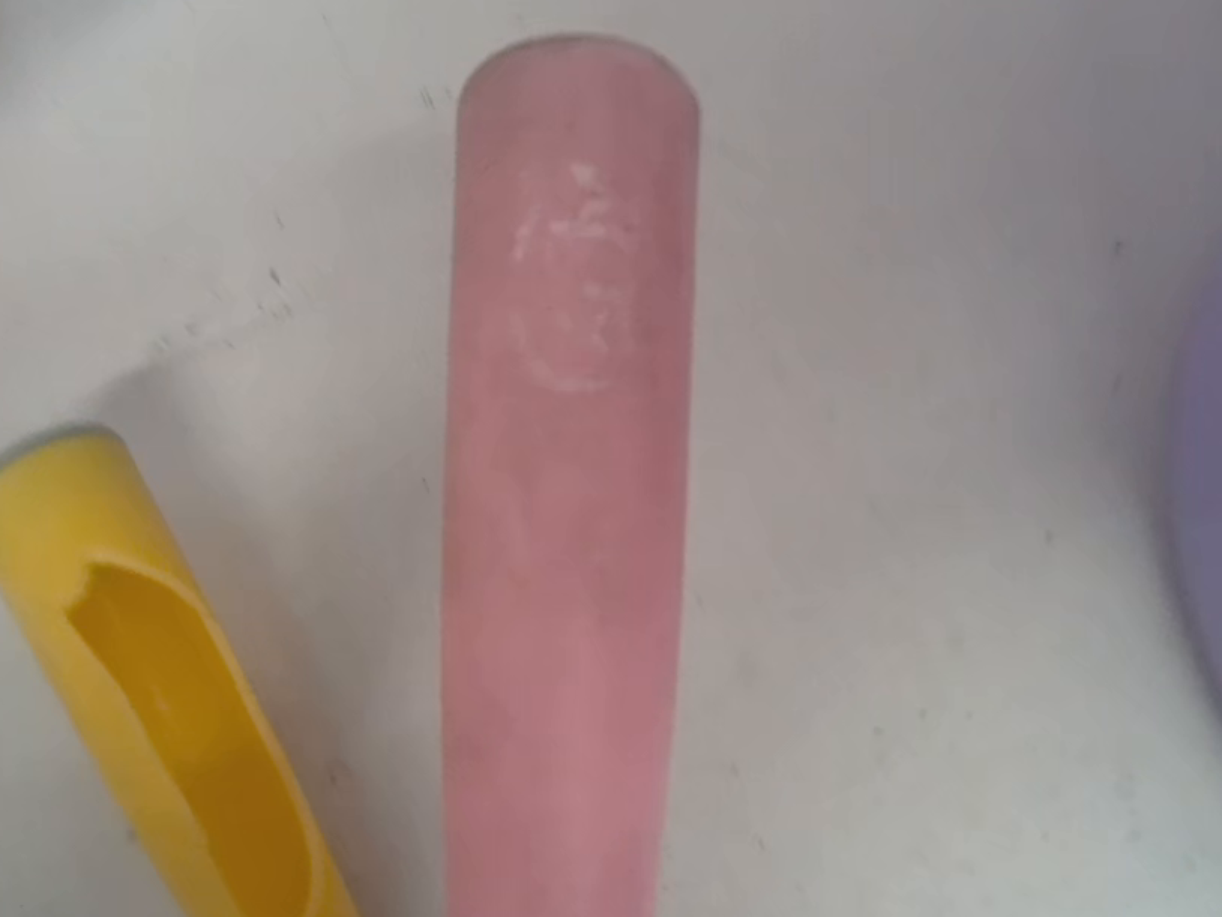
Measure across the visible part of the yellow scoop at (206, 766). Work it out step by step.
Actual span ≈ 2.4 cm
Edges: (125, 812), (272, 730)
Apparent span = √((272 − 125)² + (812 − 730)²) = 168 px
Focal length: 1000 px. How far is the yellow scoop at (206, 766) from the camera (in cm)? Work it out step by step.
Distance from the camera = focal length × actual span ÷ apparent span = 1000 × 2.4 ÷ 168 = 14.3 cm
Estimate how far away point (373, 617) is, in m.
0.162
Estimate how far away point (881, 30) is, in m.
0.183
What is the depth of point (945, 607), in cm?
15.0
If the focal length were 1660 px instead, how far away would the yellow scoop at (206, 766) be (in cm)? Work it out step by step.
Distance from the camera = focal length × actual span ÷ apparent span = 1660 × 2.4 ÷ 168 = 23.7 cm
